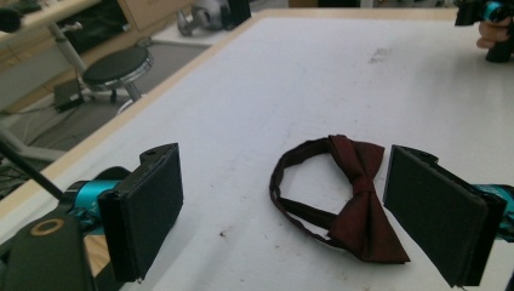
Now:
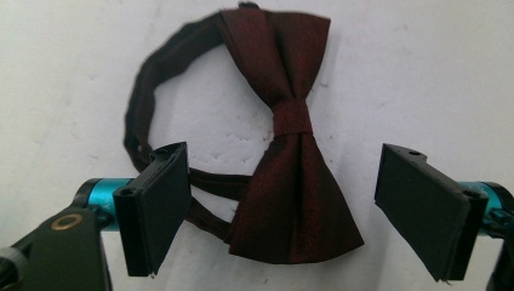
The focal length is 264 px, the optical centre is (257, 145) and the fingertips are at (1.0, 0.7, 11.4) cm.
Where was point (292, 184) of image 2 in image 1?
[365, 216]
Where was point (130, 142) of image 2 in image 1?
[272, 187]
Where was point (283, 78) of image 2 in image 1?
[360, 167]
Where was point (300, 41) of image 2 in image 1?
[368, 153]
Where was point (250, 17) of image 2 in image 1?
[343, 140]
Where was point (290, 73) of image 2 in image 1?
[364, 166]
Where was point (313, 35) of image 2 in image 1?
[375, 152]
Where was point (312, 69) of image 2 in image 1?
[376, 166]
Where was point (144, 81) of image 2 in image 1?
[283, 162]
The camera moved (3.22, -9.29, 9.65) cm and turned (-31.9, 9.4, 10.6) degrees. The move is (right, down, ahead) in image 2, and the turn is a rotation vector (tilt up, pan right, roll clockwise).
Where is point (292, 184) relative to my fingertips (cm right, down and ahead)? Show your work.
In image 1: (365, 216)
Lens distortion: small
Corrected for the turn = (365, 216) rotated by (31.9, -9.4, -10.6) degrees = (316, 49)
Parallax in y = 49 − 184 = -135 px
Pixels from centre = 49 − 145 = -96 px
Depth = (focal length × move down − pixels from centre × move ahead) / parallax = (264 × (-9.29) − (-96) × 9.65) / (-135) = (-2452.56 − (-926.4)) / (-135) = -1526.16 / (-135) = 11.3 cm
Right of the camera = (x − centre x) × depth / focal length = (292 − 257) × 11.3 / 264 = 1.5 cm
Down from the camera = (y − centre y) × depth / focal length = (184 − 145) × 11.3 / 264 = 1.7 cm
Offset = (right, down, depth) − fingertips = (1.5, 1.7, 11.3) − (1.0, 0.7, 11.4) = (0.5, 1.0, -0.1) cm
Would the fingertips close on that exact spot? yes
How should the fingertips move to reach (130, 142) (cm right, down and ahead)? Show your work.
In image 1: (272, 187)
Lens distortion: small
Corrected for the turn = (272, 187) rotated by (31.9, -9.4, -10.6) degrees = (221, 35)
Parallax in y = 35 − 142 = -107 px
Pixels from centre = 35 − 145 = -110 px
Depth = (focal length × move down − pixels from centre × move ahead) / parallax = (264 × (-9.29) − (-110) × 9.65) / (-107) = (-2452.56 − (-1061.5)) / (-107) = -1391.06 / (-107) = 13.0 cm
Right of the camera = (x − centre x) × depth / focal length = (130 − 257) × 13.0 / 264 = -6.3 cm
Down from the camera = (y − centre y) × depth / focal length = (142 − 145) × 13.0 / 264 = -0.1 cm
Offset = (right, down, depth) − fingertips = (-6.3, -0.1, 13.0) − (1.0, 0.7, 11.4) = (-7.3, -0.8, 1.6) cm
Would the fingertips close on that exact spot? no
